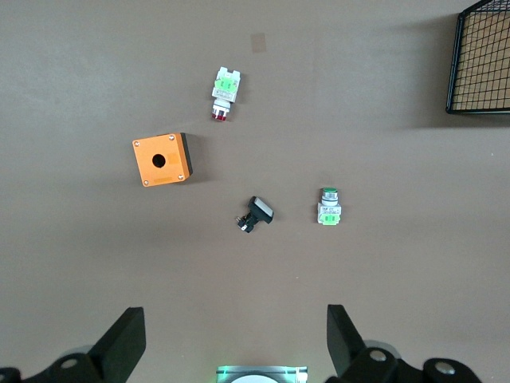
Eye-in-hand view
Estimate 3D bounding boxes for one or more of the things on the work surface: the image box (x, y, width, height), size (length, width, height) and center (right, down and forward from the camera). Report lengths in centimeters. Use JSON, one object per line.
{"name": "white push button with red tip", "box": [212, 67, 29, 54], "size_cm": [8.3, 3.9, 3.1], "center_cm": [-5.0, -16.2, 52.2]}
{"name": "orange control box", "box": [132, 133, 61, 54], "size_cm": [8.0, 7.7, 6.5], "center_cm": [-14.9, -5.8, 53.1]}

